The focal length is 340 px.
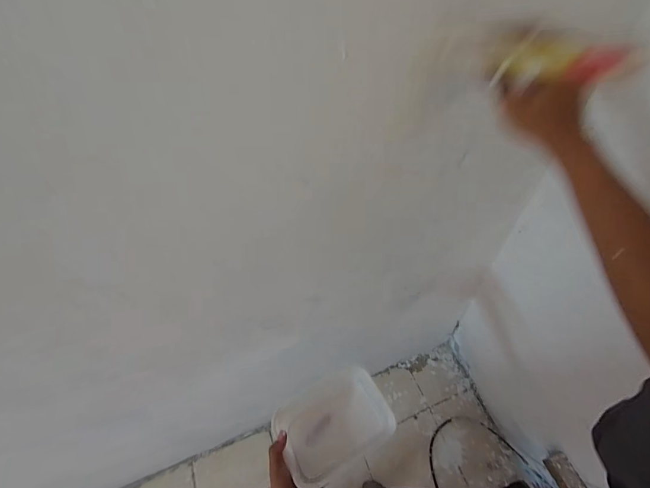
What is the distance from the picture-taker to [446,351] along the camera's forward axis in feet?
4.647

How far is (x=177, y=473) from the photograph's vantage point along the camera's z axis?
1.327m

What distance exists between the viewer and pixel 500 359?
3.519ft

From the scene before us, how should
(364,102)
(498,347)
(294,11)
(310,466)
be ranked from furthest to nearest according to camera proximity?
(498,347) → (310,466) → (364,102) → (294,11)

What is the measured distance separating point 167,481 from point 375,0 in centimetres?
163.2

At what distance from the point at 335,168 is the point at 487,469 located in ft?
4.326

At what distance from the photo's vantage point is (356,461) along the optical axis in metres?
1.274

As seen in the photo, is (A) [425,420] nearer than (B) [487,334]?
No

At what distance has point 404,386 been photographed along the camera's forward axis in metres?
1.384

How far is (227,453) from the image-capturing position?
135.3cm

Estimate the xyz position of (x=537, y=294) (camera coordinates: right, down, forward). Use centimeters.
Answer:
(47.7, 11.3, 74.3)

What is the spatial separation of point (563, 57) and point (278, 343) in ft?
2.280

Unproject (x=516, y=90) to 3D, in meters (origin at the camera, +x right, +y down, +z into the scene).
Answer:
(0.178, -0.142, 0.304)

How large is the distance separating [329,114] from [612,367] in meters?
0.672

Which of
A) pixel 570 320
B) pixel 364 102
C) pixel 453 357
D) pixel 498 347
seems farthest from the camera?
pixel 453 357

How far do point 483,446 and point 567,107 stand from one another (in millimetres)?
1341

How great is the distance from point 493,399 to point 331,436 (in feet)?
3.114

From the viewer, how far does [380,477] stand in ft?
4.081

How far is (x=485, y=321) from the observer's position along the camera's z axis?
106.2cm

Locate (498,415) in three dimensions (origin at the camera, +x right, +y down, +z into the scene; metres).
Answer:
(0.644, 0.631, 1.244)

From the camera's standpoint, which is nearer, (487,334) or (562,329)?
(562,329)

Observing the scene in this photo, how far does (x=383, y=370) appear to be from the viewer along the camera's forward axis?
4.648ft

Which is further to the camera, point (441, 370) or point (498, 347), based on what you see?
point (441, 370)
